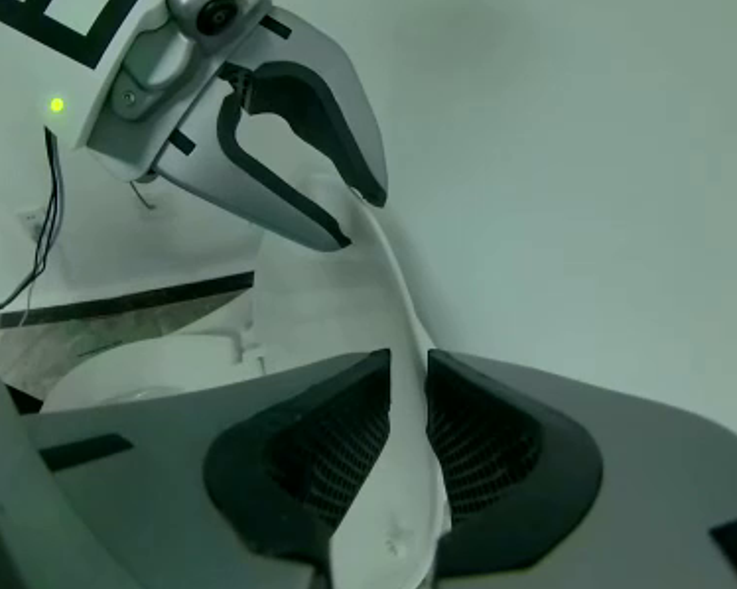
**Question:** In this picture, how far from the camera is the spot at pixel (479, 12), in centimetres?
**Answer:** Approximately 30.9 cm.

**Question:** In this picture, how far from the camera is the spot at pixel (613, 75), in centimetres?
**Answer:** Approximately 19.6 cm.

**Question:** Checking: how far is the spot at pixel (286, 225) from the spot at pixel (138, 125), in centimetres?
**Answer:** Approximately 7.8 cm.

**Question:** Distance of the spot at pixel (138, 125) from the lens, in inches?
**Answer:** Approximately 3.7 in.

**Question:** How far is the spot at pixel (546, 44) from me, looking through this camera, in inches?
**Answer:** Approximately 9.7 in.

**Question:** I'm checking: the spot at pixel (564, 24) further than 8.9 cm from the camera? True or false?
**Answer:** True.

